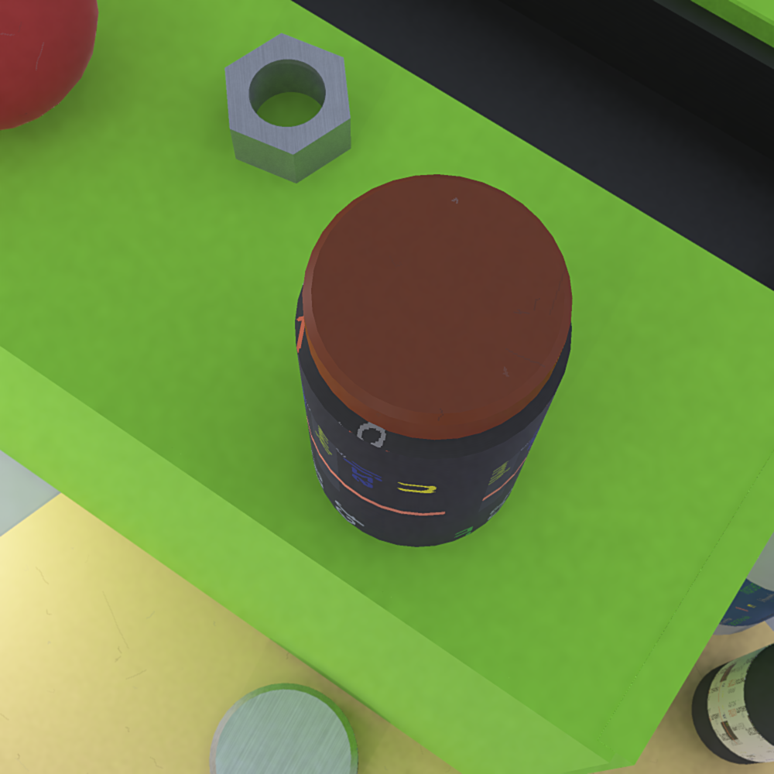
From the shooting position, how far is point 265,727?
0.75 metres

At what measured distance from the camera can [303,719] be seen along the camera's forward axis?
754 mm

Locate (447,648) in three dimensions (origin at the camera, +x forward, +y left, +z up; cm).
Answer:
(38.8, -1.8, -7.7)

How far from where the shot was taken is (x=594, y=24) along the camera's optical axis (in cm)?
52.2

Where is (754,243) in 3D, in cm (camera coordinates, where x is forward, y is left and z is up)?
(51.6, -14.4, 5.6)

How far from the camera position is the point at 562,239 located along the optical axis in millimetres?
429

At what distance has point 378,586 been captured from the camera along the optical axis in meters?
0.39

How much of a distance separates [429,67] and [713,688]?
16.00 inches

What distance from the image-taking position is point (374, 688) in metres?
0.65

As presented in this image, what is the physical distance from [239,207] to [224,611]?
0.43m

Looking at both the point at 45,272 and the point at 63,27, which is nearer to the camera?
the point at 63,27

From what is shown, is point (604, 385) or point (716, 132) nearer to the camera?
point (604, 385)

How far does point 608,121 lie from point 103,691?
18.47 inches

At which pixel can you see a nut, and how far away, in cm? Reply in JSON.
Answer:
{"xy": [278, 77], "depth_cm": 43.4}

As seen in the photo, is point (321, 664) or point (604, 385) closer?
point (604, 385)

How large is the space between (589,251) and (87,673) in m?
0.49

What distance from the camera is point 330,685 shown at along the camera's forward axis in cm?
79.5

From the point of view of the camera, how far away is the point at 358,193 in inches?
17.07
